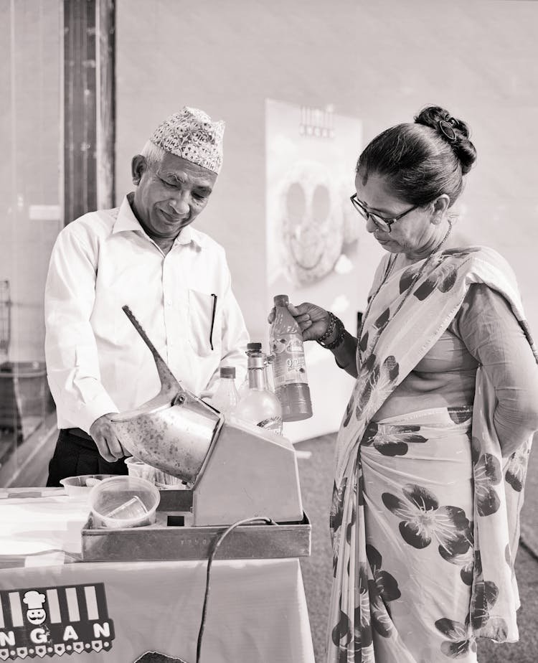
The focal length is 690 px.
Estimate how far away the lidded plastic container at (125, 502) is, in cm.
121.1
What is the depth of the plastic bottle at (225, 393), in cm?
152.5
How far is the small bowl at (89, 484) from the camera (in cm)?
140.5
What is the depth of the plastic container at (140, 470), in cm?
136.4
